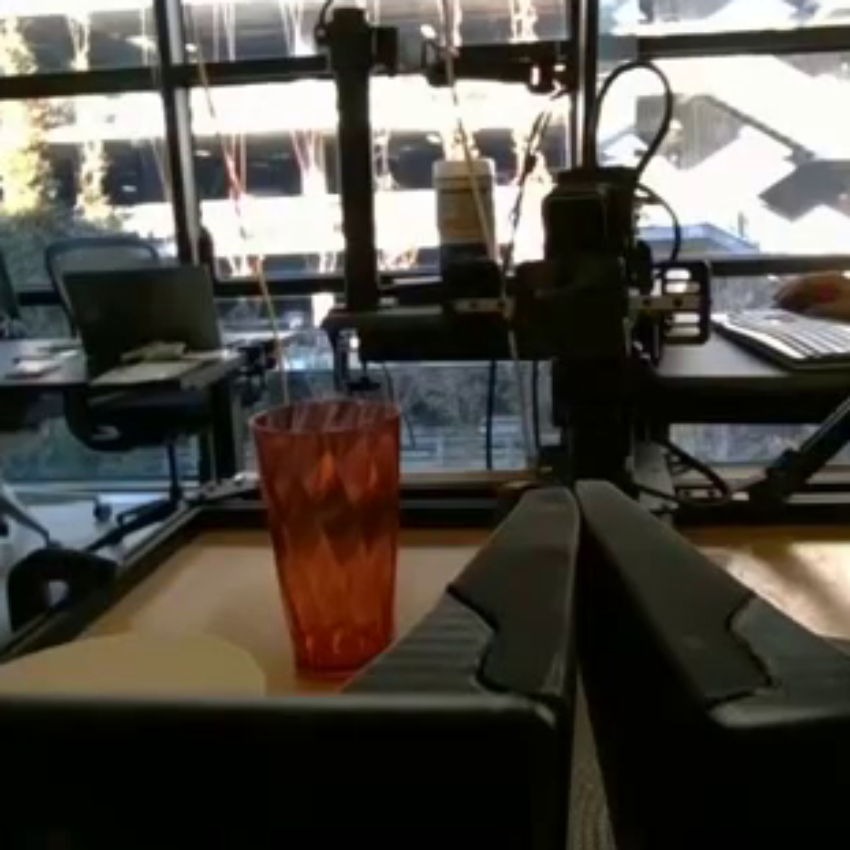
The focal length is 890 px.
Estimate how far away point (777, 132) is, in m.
3.091
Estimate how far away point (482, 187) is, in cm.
147.2
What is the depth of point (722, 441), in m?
1.029
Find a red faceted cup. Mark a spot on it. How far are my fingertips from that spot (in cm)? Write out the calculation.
Where the fingertips would meet: pixel (577, 521), depth ≈ 11.0 cm
Red faceted cup: pixel (326, 441), depth ≈ 50.1 cm
Ahead = object depth - fingertip depth = 50.1 - 11.0 = 39.1 cm
Right of the fingertips ≈ -10.5 cm
Down from the fingertips ≈ 2.3 cm
Total distance = √(ahead² + right² + down²) = √(39.1² + (-10.5)² + 2.3²) = 40.6 cm
